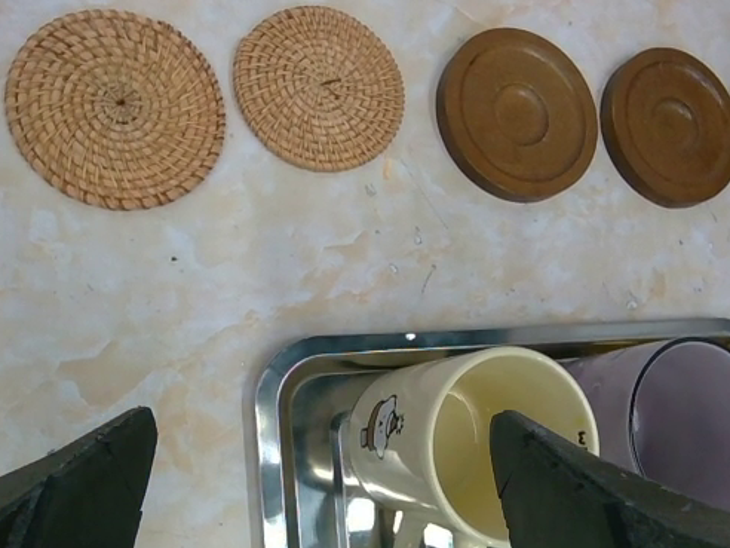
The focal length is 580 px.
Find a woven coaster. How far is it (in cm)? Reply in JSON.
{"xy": [114, 113], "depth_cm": 29.3}
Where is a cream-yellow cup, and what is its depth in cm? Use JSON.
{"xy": [419, 425], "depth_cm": 22.8}
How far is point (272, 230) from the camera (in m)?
0.31
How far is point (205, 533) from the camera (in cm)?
28.7
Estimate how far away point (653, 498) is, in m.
0.09
